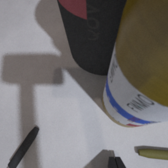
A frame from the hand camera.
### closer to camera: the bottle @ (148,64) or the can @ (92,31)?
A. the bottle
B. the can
A.

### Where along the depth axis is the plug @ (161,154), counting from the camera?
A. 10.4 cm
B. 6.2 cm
A.

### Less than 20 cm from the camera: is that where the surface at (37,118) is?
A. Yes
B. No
A.

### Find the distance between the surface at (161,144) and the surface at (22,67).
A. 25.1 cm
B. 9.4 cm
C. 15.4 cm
C.

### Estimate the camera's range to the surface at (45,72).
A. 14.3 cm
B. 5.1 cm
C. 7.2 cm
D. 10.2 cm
A.

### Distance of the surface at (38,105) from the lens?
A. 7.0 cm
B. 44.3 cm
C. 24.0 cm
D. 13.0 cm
D.

